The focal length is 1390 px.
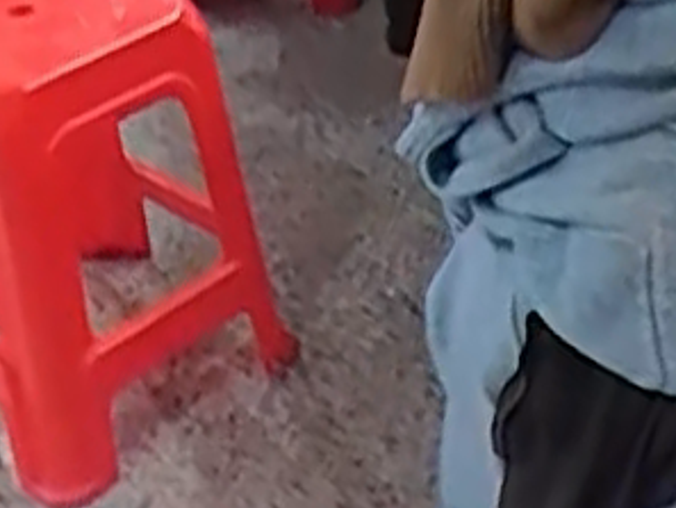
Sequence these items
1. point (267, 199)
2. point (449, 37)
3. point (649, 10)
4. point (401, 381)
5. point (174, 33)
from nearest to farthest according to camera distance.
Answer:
point (649, 10)
point (449, 37)
point (174, 33)
point (401, 381)
point (267, 199)

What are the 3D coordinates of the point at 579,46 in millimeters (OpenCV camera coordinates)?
(144, -124, 825)

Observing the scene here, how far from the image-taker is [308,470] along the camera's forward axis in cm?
146.5

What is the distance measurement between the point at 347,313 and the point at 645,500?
32.05 inches

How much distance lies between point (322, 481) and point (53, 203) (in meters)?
0.397

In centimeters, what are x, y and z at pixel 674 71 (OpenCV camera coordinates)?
(19.1, -10.3, 77.9)

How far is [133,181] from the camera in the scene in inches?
64.32

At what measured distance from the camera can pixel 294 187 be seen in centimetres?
186.5

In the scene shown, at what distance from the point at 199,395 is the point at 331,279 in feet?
0.763

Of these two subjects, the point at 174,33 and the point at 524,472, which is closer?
the point at 524,472

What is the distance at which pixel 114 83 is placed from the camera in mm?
1393

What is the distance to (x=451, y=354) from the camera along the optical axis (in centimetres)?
102.2

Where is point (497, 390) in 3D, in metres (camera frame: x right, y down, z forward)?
(0.107, 0.092, 0.934)

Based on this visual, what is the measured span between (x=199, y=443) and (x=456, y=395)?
1.727 feet

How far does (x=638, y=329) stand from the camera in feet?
2.661

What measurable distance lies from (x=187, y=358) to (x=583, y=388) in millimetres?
799

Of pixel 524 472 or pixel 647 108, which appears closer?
pixel 647 108

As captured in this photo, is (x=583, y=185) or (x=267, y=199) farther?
(x=267, y=199)

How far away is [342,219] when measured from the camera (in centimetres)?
182.7

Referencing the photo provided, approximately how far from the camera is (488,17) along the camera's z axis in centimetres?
85.0

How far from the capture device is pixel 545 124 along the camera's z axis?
33.59 inches

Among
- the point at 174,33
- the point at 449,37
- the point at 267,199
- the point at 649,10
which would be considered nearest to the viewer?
the point at 649,10

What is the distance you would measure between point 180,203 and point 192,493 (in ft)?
1.149
